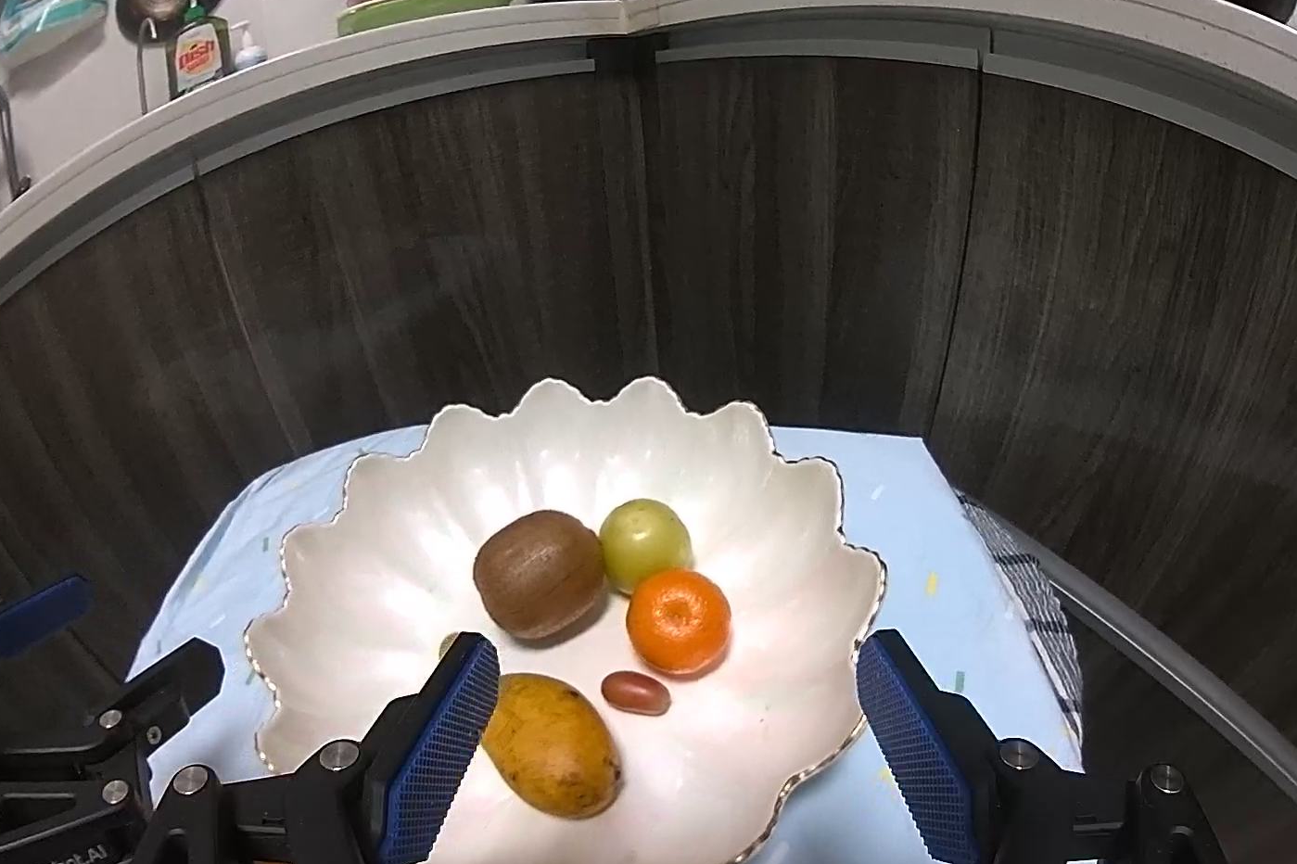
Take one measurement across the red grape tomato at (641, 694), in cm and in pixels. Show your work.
Real size ≈ 3.2 cm
Endpoints: (601, 684), (671, 702)
Size in pixels = √((671 - 601)² + (702 - 684)²) = 72 px
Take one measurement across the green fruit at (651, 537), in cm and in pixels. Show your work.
Real size ≈ 4.3 cm
Endpoints: (603, 561), (683, 523)
Size in pixels = √((683 - 603)² + (561 - 523)²) = 89 px
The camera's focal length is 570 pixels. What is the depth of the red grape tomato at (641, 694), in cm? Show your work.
Depth = focal length · real size / size in pixels = 570 · 3.2 / 72 = 25.3 cm
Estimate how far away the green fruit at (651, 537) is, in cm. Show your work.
Depth = focal length · real size / size in pixels = 570 · 4.3 / 89 = 27.5 cm
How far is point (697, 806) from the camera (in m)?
0.199
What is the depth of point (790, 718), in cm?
21.5
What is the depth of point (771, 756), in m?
0.205
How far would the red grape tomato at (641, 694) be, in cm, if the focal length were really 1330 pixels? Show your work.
Depth = focal length · real size / size in pixels = 1330 · 3.2 / 72 = 59.1 cm
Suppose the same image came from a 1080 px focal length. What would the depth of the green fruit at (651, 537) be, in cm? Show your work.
Depth = focal length · real size / size in pixels = 1080 · 4.3 / 89 = 52.2 cm
